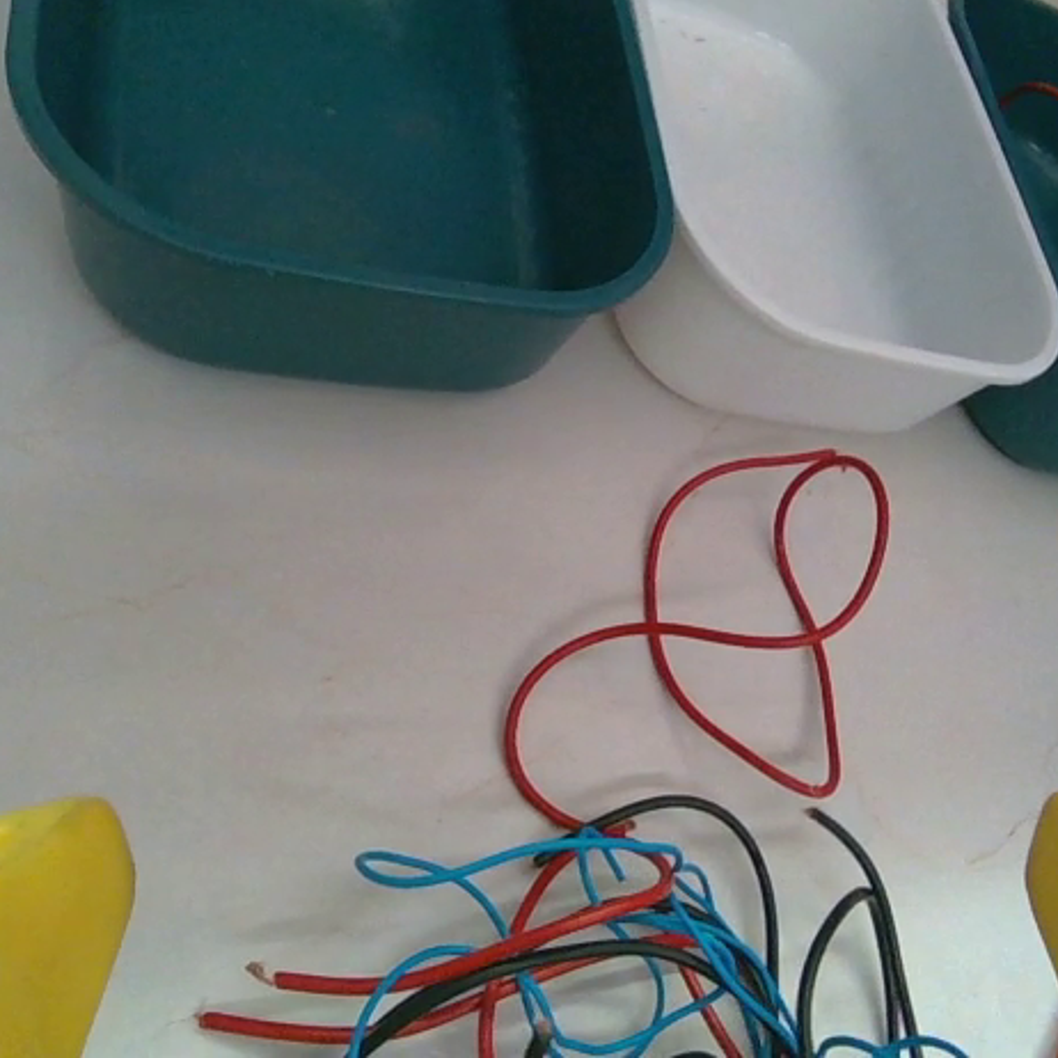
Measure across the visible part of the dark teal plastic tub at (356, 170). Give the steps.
True size ≈ 15.5 cm
Edges: (56, 174), (665, 174)
Size in pixels = 665 - 56 = 609 px
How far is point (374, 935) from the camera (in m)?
0.206
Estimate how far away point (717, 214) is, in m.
0.364
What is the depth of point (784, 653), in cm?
28.7
